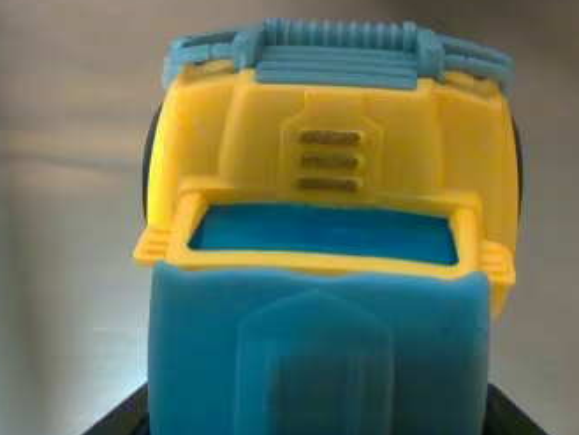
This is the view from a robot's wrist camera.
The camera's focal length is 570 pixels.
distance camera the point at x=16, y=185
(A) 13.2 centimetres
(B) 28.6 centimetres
(B)
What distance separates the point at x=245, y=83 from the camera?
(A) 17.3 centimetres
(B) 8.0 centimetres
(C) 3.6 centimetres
(B)
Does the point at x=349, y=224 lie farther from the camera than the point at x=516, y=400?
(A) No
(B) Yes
(A)
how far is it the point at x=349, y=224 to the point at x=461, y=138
2.0 centimetres.
